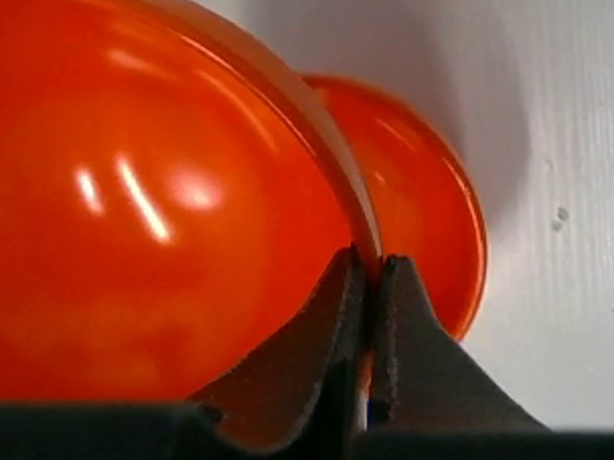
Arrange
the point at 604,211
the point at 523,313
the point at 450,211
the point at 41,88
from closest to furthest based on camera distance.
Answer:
the point at 41,88 → the point at 450,211 → the point at 604,211 → the point at 523,313

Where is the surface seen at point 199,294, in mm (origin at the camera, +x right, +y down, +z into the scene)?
(-24, 15, 191)

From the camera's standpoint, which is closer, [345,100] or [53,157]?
[53,157]

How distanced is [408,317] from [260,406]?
3.4cm

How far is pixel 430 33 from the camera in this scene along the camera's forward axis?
276 mm

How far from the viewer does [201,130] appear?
176 mm

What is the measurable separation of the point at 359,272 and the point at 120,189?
77mm

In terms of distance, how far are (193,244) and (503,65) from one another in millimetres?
140

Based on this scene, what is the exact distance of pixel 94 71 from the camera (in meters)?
0.170

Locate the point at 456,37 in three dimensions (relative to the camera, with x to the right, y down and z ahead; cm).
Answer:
(5.3, -6.8, 27.4)

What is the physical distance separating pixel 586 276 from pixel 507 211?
39 millimetres

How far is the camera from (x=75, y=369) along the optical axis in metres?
0.191

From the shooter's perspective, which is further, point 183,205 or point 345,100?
point 345,100

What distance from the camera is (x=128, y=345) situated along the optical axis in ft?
0.631

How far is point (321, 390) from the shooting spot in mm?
85

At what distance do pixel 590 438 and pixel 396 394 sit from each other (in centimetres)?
5.0

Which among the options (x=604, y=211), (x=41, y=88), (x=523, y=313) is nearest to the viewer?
(x=41, y=88)

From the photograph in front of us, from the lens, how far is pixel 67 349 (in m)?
0.191

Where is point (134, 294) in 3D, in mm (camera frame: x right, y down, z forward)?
(-39, 15, 193)

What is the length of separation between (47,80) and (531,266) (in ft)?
0.630

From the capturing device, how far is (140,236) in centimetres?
19.1

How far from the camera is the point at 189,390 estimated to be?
190mm

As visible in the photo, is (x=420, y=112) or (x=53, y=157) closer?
(x=53, y=157)
